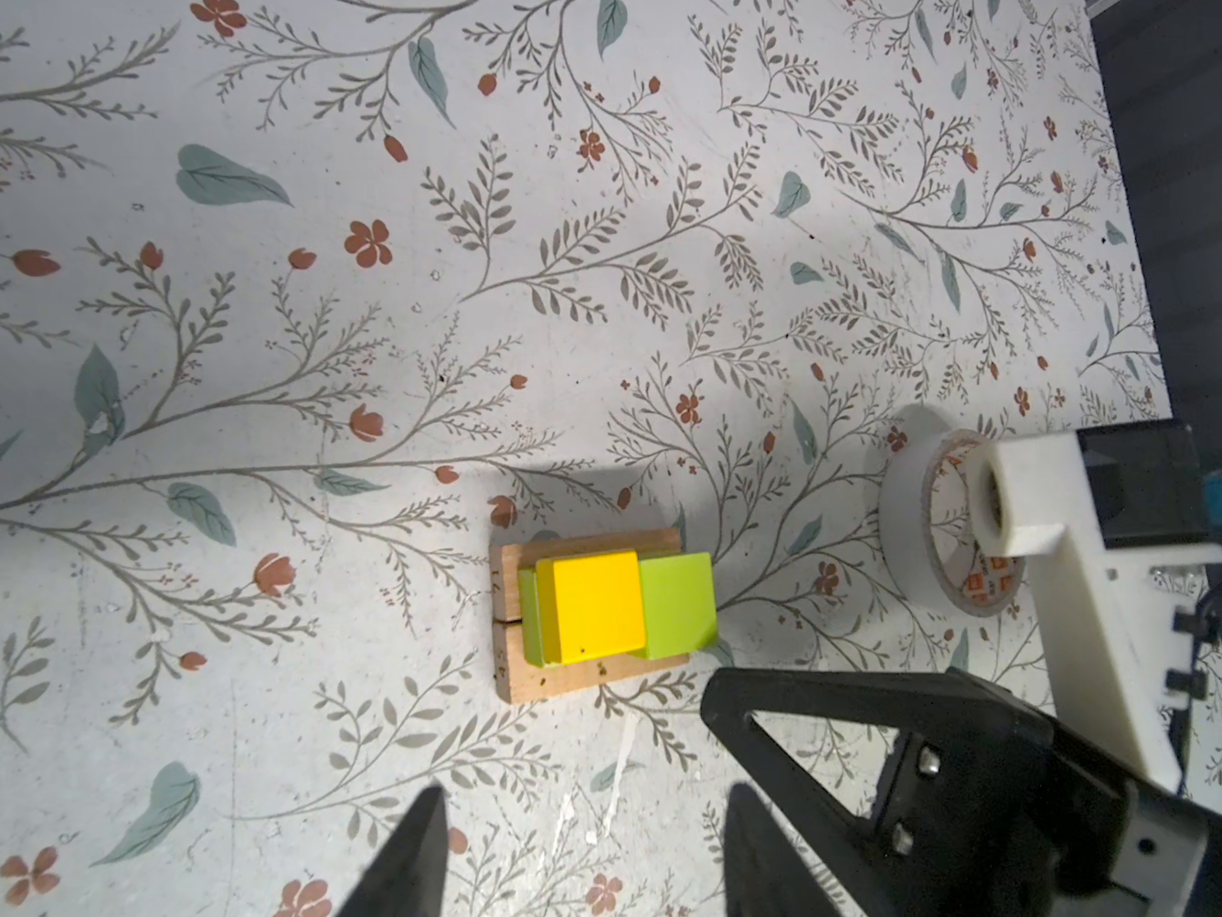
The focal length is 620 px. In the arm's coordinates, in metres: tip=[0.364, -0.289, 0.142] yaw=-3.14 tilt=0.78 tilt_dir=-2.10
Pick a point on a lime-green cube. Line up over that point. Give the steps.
Lime-green cube: at (675, 601)
Spot straight below the gripper: (407, 703)
Error right in the picture ≈ 0.077 m
Error up in the picture ≈ 0.031 m
Picture right, in the arm's axes = (cos(yaw), sin(yaw)) = (cos(-3.14), sin(-3.14)) = (-1.000, -0.002)
Picture up, in the arm's axes = (-sin(yaw), cos(yaw)) = (0.002, -1.000)
Move = error right × picture right + error up × picture up = 0.077 × (-1.000, -0.002) + 0.031 × (0.002, -1.000) = (-0.077, -0.031) m
Target = tip + move = (0.364, -0.289) + (-0.077, -0.031) = (0.287, -0.320) m
Length of the move = √((-0.077)² + (-0.031)²) = 0.083 m
Lined up already (within 0.02 m)? 0.083 ≥ 0.02, so no
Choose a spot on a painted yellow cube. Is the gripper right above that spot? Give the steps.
Painted yellow cube: at (593, 605)
Spot straight below the gripper: (407, 703)
Error right in the picture ≈ 0.047 m
Error up in the picture ≈ 0.030 m
Picture right, in the arm's axes = (cos(yaw), sin(yaw)) = (cos(-3.14), sin(-3.14)) = (-1.000, -0.002)
Picture up, in the arm's axes = (-sin(yaw), cos(yaw)) = (0.002, -1.000)
Move = error right × picture right + error up × picture up = 0.047 × (-1.000, -0.002) + 0.030 × (0.002, -1.000) = (-0.047, -0.030) m
Target = tip + move = (0.364, -0.289) + (-0.047, -0.030) = (0.317, -0.319) m
Length of the move = √((-0.047)² + (-0.030)²) = 0.056 m
Lined up (within 0.02 m)? 0.056 ≥ 0.02, so no
